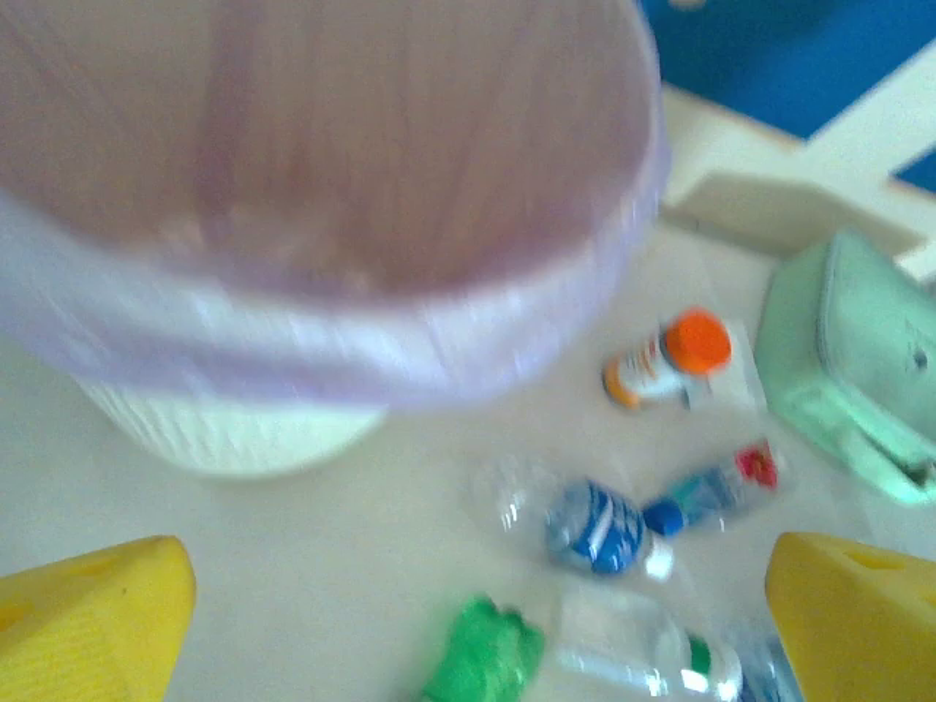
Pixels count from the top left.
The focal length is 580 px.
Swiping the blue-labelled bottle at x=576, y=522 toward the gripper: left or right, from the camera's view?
left
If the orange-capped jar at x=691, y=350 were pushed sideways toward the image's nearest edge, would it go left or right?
right
